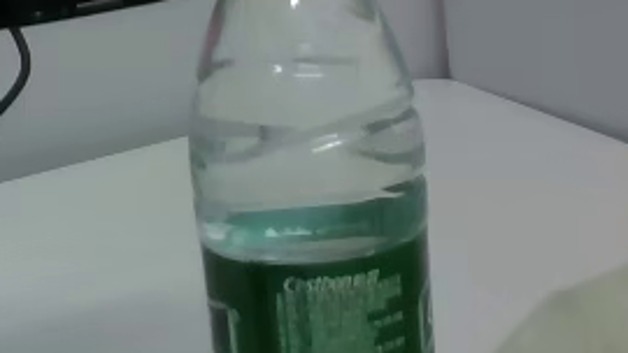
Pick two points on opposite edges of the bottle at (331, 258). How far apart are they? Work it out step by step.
True size ≈ 5.6 cm
Endpoints: (206, 266), (427, 253)
Size in pixels = √((427 − 206)² + (266 − 253)²) = 221 px
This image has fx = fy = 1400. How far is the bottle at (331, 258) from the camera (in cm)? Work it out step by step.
Distance from the camera = focal length × true size ÷ size in pixels = 1400 × 5.6 ÷ 221 = 35.5 cm
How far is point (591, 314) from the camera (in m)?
0.427
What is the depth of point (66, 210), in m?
0.733
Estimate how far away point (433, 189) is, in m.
0.682
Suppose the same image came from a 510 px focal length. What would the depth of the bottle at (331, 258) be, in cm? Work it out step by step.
Distance from the camera = focal length × true size ÷ size in pixels = 510 × 5.6 ÷ 221 = 12.9 cm
